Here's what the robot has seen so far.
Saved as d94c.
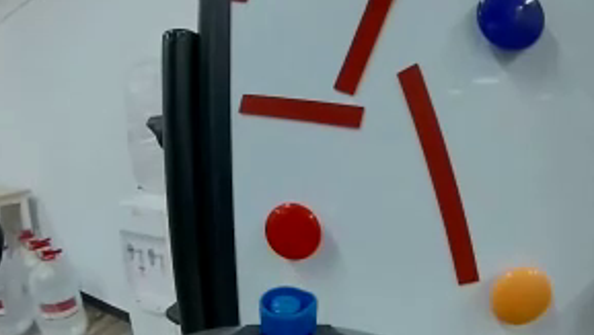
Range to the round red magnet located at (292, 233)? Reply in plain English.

Approximately 153 mm.

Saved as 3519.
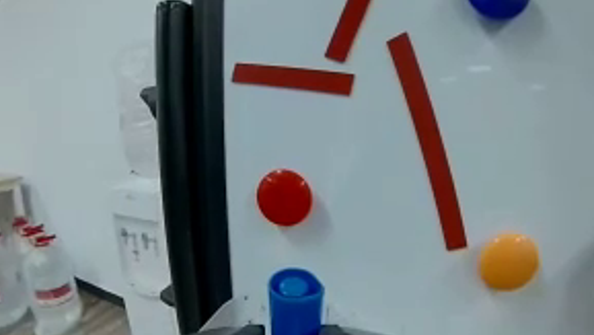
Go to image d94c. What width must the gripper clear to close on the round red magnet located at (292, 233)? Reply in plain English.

Just about 29 mm.

